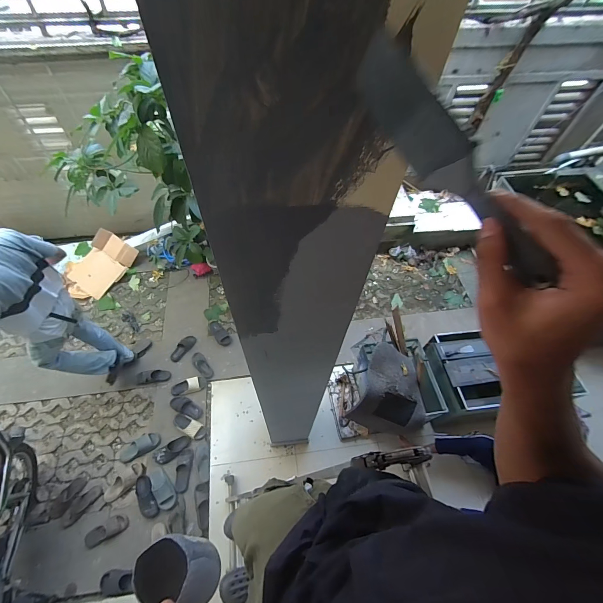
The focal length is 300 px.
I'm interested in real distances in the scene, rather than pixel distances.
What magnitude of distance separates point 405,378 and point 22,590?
237.7 cm

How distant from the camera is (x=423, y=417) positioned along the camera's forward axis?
1853 millimetres

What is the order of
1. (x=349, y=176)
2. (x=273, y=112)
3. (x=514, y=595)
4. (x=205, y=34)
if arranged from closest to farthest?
(x=514, y=595) < (x=205, y=34) < (x=273, y=112) < (x=349, y=176)

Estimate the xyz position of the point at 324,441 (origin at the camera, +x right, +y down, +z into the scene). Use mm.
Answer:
(151, 965, 2112)

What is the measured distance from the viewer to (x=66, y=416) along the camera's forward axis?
2.156m

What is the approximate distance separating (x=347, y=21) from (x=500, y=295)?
245 millimetres

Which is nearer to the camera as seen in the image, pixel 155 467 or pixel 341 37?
pixel 341 37

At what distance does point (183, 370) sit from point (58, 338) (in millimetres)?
884

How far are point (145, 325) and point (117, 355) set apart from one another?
17.35 inches

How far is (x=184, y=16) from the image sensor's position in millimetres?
224

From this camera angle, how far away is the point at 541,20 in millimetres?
1903

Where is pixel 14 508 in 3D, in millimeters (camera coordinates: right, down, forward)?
(-1591, 1143, 1645)

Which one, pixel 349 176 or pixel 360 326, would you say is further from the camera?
pixel 360 326

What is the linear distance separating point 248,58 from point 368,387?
166.7 centimetres

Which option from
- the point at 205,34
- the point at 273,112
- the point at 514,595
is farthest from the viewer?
the point at 273,112

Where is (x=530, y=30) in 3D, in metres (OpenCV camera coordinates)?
(1.447, -1.723, 1.957)

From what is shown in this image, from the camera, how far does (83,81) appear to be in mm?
1967

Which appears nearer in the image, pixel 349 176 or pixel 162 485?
pixel 349 176

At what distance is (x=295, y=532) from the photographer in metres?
0.511

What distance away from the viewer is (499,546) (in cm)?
22.8

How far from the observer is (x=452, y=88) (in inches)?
89.31

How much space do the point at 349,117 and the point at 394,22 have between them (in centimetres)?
7.6

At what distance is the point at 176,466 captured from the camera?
2.016 metres
